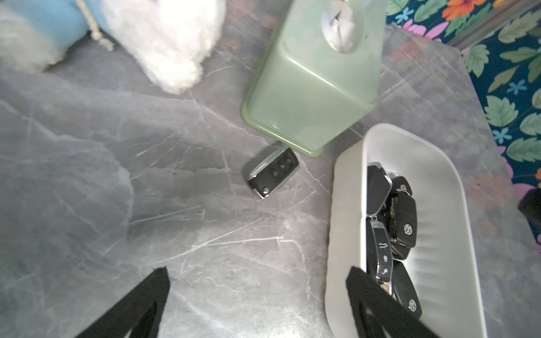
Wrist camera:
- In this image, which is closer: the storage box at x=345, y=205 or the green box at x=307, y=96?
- the green box
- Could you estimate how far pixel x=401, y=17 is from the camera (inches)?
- 17.6in
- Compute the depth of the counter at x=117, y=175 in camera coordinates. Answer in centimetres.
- 18.1cm
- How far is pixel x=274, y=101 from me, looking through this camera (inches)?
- 7.7in
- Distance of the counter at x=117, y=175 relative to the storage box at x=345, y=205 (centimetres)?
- 23.6cm
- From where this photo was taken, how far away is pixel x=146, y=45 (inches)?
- 7.0in
